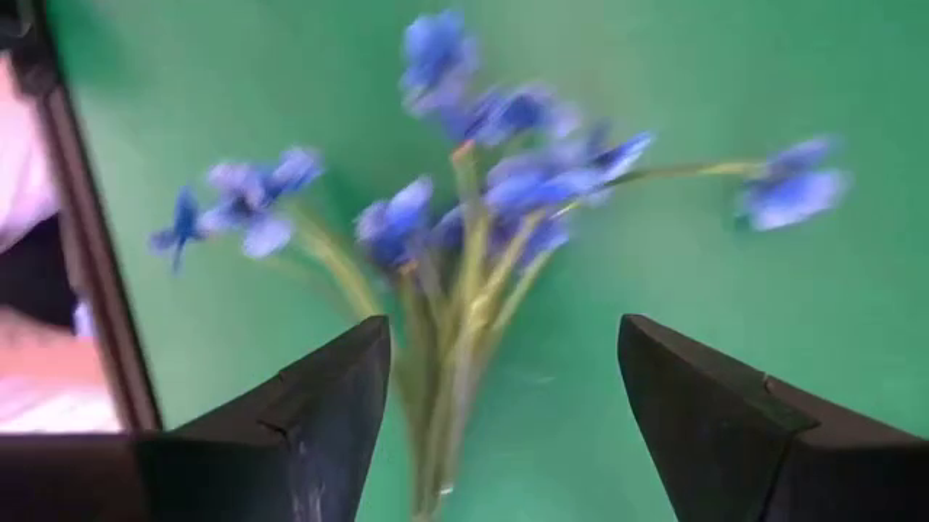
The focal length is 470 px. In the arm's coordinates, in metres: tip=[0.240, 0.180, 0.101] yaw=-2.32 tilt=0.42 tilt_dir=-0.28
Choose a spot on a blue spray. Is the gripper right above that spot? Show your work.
Blue spray: pixel (479, 218)
Where the gripper would land: (532, 301)
Gap right in the image ~ -0.020 m
Gap up in the image ~ 0.036 m
Image right, in the arm's axes = (cos(yaw), sin(yaw)) = (cos(-2.32), sin(-2.32)) = (-0.681, -0.732)
Image up, in the arm's axes = (-sin(yaw), cos(yaw)) = (0.732, -0.681)
Move = gap right * image right + gap up * image up = -0.020 * (-0.681, -0.732) + 0.036 * (0.732, -0.681) = (0.040, -0.010) m
Target = tip + move = (0.240, 0.180) + (0.040, -0.010) = (0.280, 0.170) m
Length of the move = sqrt(0.040**2 + (-0.010)**2) = 0.041 m
Lined up (within 0.02 m)? 0.041 >= 0.02, so no
